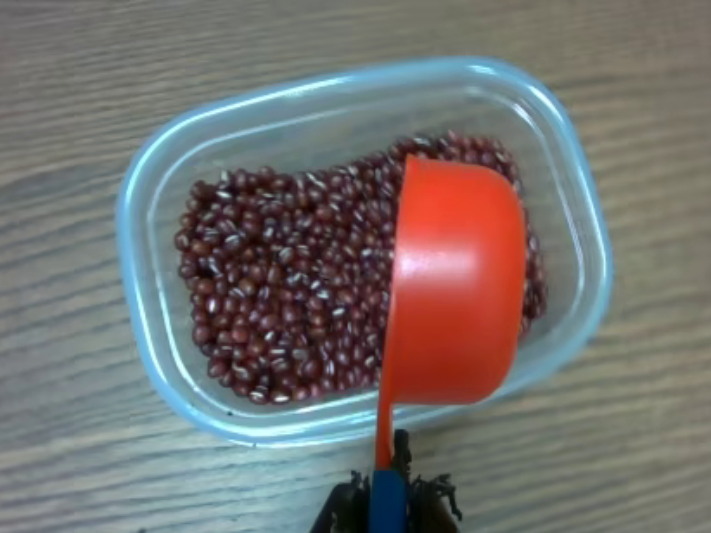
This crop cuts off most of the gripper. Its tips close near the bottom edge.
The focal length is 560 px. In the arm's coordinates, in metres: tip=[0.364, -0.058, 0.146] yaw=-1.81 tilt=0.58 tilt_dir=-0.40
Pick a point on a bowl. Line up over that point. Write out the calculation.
Bowl: at (305, 123)
Spot straight below the gripper: (367, 438)
Error right in the picture ≈ -0.027 m
Error up in the picture ≈ 0.113 m
Picture right, in the arm's axes = (cos(yaw), sin(yaw)) = (cos(-1.81), sin(-1.81)) = (-0.237, -0.972)
Picture up, in the arm's axes = (-sin(yaw), cos(yaw)) = (0.972, -0.237)
Move = error right × picture right + error up × picture up = -0.027 × (-0.237, -0.972) + 0.113 × (0.972, -0.237) = (0.116, -0.001) m
Goal = tip + move = (0.364, -0.058) + (0.116, -0.001) = (0.480, -0.059) m
Distance to move = √(0.116² + (-0.001)²) = 0.116 m
Lined up to begin with (within 0.02 m)? 0.116 ≥ 0.02, so no
